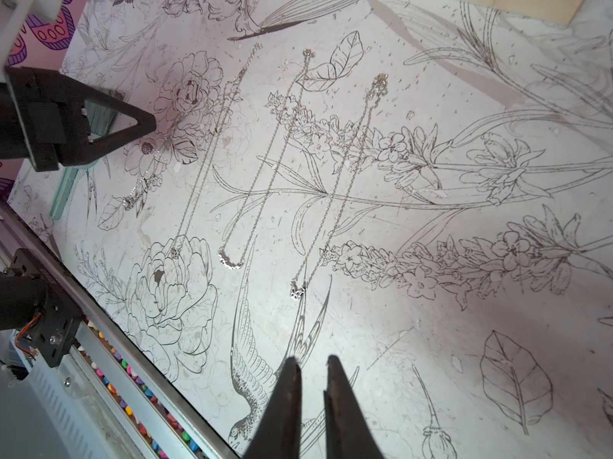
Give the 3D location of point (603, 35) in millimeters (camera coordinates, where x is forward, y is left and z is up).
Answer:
(154, -182, 111)

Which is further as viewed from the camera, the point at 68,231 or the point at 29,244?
the point at 29,244

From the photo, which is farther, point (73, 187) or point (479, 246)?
point (73, 187)

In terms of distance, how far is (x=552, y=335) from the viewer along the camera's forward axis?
145mm

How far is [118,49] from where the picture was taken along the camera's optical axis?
0.39m

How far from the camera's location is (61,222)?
38.3 centimetres

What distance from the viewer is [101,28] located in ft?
1.39

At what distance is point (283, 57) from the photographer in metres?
0.26

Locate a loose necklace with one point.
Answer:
(129, 203)

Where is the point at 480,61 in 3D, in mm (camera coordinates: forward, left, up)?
(180, -124, 112)

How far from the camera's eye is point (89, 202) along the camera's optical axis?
0.36m

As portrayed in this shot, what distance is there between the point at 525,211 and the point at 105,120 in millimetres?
474

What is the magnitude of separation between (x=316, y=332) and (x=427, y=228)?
110 mm

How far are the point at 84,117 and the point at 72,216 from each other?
0.709 ft

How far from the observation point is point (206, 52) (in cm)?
30.5

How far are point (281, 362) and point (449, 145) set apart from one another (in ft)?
0.66

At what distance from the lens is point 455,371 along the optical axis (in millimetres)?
161

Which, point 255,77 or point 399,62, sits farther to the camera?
point 255,77
